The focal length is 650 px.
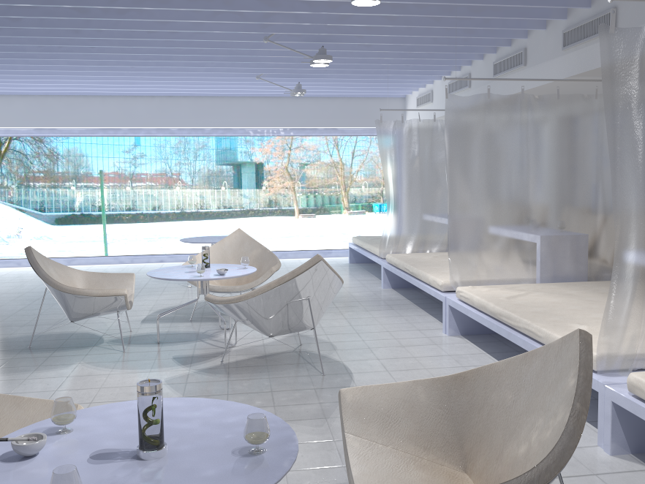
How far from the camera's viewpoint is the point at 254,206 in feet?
37.8

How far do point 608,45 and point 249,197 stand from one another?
29.9 ft

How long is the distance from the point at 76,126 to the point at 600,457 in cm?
844

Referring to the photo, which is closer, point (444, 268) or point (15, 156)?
point (444, 268)

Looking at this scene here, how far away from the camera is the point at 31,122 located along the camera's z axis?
363 inches

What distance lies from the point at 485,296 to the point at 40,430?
325cm

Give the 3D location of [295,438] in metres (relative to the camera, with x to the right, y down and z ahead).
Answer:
(-0.07, 0.52, 1.74)

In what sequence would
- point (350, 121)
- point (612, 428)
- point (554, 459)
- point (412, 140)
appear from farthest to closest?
point (350, 121) → point (412, 140) → point (612, 428) → point (554, 459)

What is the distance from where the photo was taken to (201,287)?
196 inches

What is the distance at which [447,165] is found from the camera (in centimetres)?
491

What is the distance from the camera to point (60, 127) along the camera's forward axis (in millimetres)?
9309

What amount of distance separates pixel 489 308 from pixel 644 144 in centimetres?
173

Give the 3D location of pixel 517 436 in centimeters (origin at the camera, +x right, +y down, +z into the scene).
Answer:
(60, 60, 199)

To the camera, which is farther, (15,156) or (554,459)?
(15,156)

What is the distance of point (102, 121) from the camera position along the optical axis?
9353 mm

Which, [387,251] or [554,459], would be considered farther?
[387,251]

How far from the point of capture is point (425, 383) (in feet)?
7.74

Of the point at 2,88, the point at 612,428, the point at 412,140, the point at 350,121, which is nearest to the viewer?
the point at 612,428

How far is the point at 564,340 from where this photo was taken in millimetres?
2004

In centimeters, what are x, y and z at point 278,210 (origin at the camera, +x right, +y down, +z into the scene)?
(-79, -56, 1159)

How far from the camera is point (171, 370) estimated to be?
424 centimetres

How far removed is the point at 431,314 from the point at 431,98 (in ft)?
12.4

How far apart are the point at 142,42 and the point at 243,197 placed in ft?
18.4
